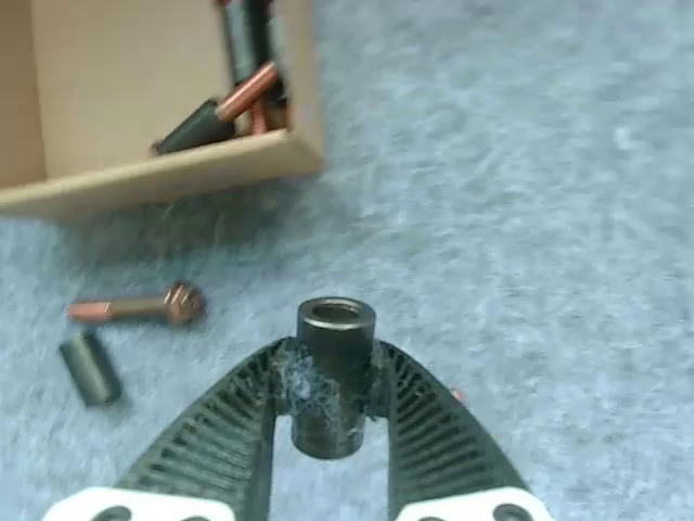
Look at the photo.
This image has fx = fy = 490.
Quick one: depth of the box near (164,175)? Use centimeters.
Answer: 19.3 centimeters
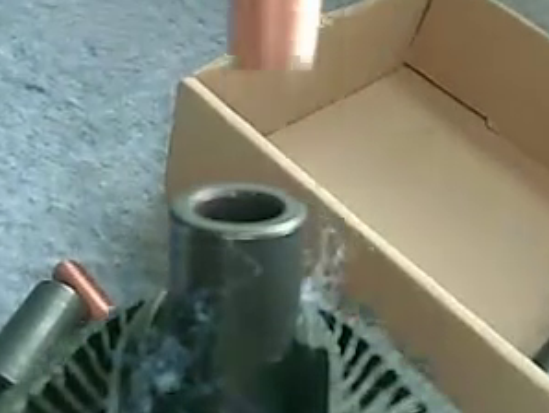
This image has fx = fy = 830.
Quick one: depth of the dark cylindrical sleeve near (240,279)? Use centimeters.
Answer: 10.3 centimeters
